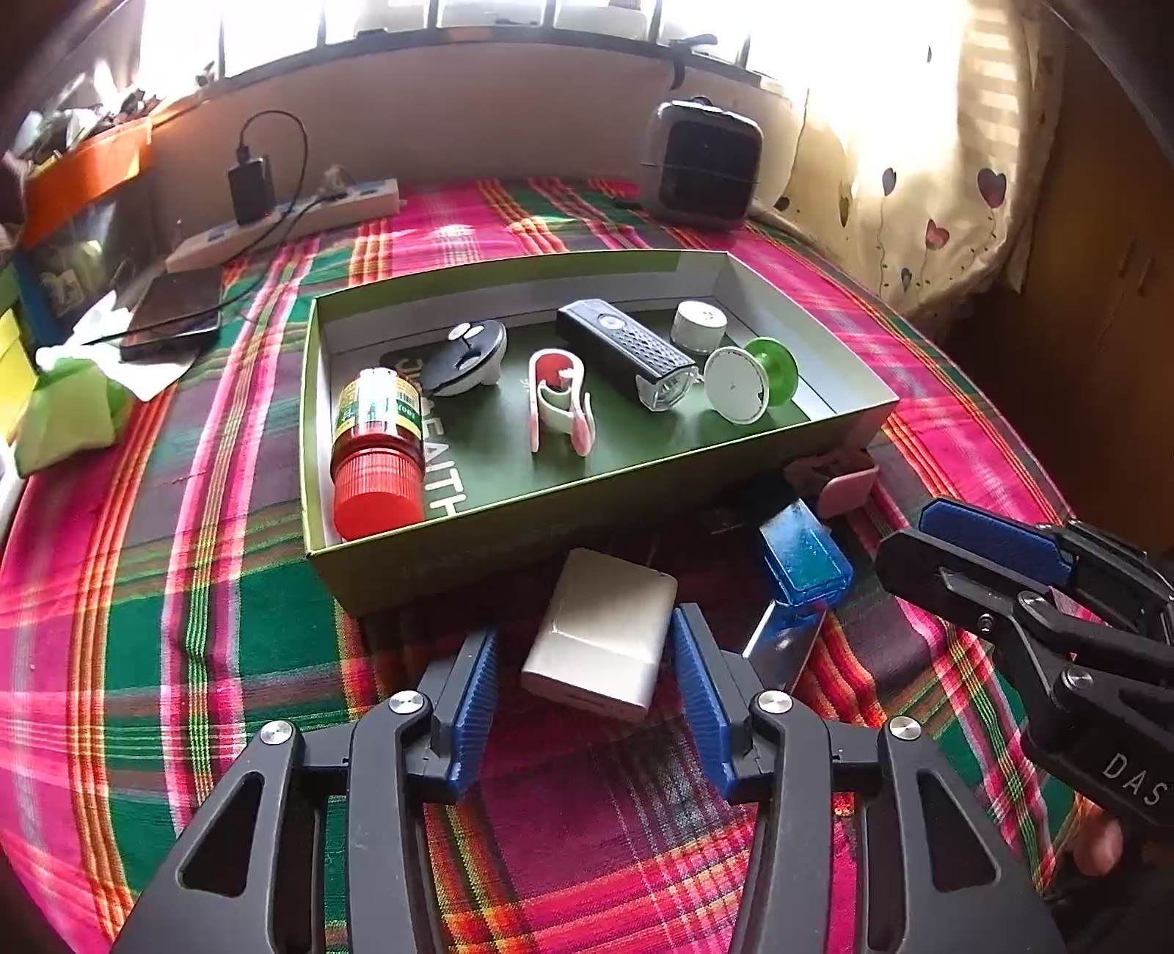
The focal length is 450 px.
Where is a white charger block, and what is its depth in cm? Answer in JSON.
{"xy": [599, 635], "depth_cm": 10.9}
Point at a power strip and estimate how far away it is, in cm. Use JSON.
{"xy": [287, 219], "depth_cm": 28.9}
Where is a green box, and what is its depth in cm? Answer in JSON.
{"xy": [513, 543], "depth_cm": 12.2}
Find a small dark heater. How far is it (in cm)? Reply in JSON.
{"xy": [700, 166], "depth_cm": 33.0}
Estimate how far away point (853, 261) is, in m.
0.489
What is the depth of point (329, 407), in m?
0.165
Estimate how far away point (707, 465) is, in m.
0.135
